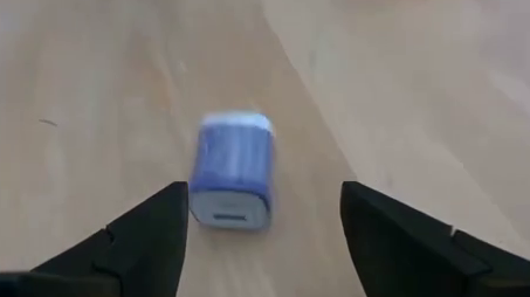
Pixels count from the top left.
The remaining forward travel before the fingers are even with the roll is 1.4 centimeters.
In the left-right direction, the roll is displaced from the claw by 0.9 centimeters to the left.
